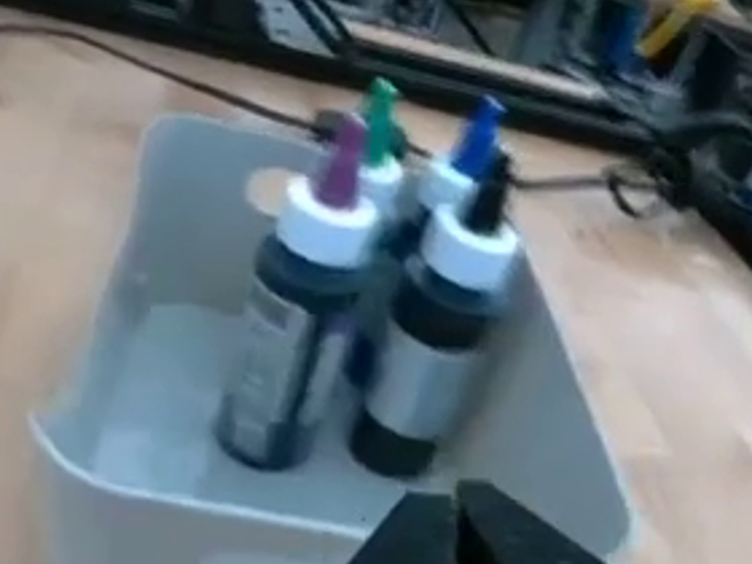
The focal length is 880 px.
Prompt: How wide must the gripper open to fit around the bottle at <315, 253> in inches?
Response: 1.3 inches

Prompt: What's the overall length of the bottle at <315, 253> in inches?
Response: 4.6 inches

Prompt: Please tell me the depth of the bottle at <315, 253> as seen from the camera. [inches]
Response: 9.9 inches

